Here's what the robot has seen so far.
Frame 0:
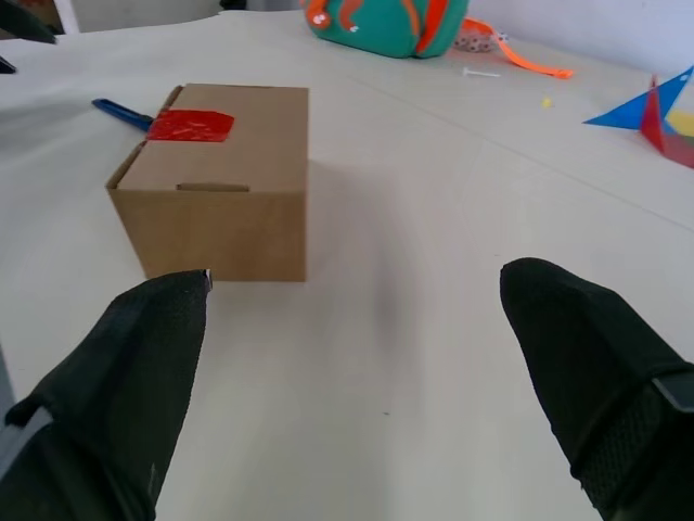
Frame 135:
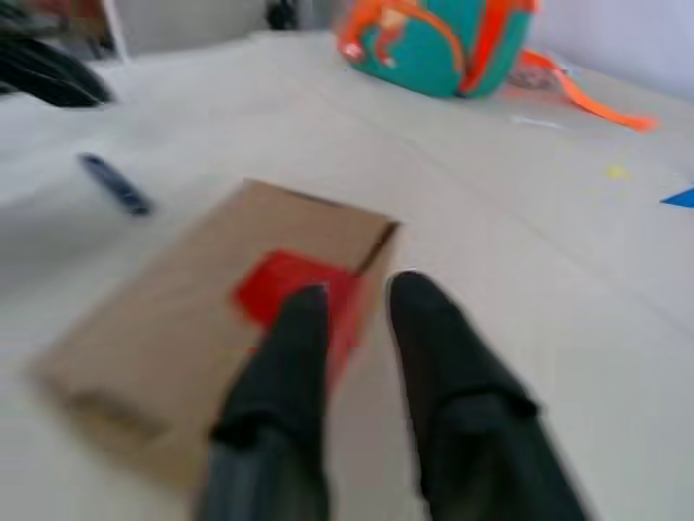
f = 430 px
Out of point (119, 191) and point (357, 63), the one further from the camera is point (357, 63).
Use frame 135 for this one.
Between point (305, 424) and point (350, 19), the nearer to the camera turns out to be point (305, 424).
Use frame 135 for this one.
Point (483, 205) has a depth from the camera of 0.333 metres.
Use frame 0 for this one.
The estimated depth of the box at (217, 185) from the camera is 0.184 metres.
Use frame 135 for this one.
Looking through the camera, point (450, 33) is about 0.461 metres away.
